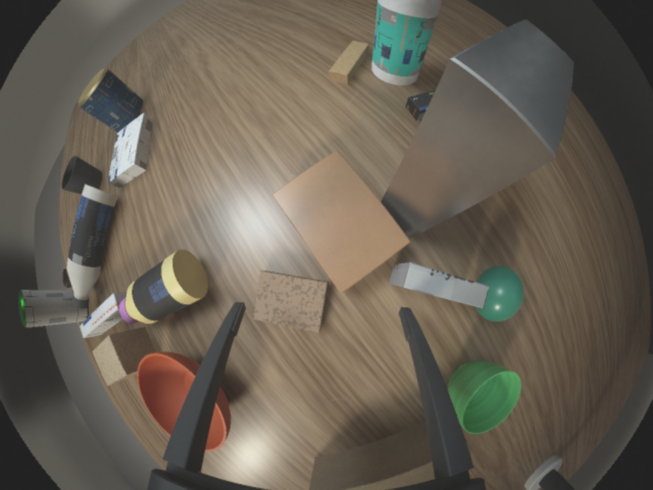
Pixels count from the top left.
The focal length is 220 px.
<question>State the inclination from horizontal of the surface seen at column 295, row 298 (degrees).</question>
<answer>0°</answer>
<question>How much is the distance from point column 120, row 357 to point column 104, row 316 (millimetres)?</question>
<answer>67 millimetres</answer>
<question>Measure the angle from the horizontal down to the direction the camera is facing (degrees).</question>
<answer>82°</answer>
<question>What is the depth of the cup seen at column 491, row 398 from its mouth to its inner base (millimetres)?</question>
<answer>50 millimetres</answer>
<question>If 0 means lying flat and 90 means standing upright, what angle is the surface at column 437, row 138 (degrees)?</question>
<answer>90°</answer>
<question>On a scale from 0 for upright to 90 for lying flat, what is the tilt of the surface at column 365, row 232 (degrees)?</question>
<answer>90°</answer>
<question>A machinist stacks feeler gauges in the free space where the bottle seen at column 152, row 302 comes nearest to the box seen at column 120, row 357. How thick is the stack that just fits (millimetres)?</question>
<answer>10 millimetres</answer>
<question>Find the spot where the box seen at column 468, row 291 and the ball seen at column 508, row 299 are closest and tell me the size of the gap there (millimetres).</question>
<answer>7 millimetres</answer>
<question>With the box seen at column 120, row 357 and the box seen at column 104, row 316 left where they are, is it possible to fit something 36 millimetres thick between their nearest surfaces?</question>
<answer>no</answer>
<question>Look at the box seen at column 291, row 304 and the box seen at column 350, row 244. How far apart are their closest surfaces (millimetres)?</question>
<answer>5 millimetres</answer>
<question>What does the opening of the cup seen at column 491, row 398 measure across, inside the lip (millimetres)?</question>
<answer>60 millimetres</answer>
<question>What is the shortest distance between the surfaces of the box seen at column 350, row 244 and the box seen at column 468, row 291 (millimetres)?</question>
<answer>9 millimetres</answer>
